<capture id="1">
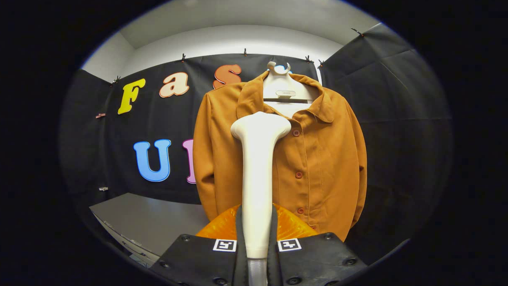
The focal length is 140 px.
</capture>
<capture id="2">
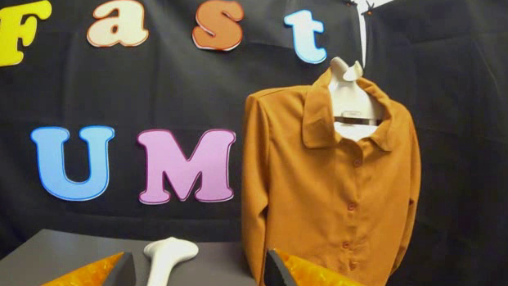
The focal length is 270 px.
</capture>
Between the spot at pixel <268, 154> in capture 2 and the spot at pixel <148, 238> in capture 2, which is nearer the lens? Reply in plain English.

Pretty sure it's the spot at pixel <268, 154> in capture 2.

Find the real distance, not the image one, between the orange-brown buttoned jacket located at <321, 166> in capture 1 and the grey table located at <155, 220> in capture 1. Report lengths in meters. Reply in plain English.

Roughly 0.48 m in a straight line.

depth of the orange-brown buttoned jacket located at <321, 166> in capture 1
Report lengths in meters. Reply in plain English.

Roughly 0.26 m.

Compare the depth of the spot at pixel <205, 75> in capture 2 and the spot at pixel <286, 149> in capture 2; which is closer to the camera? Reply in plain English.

Going with the spot at pixel <286, 149> in capture 2.

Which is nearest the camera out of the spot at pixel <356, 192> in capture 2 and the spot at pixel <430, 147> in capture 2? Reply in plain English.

The spot at pixel <356, 192> in capture 2 is closer.

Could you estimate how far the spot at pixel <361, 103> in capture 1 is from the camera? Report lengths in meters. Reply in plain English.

Around 0.59 m.

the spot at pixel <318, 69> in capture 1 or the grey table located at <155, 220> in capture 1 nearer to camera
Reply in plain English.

That would be the grey table located at <155, 220> in capture 1.

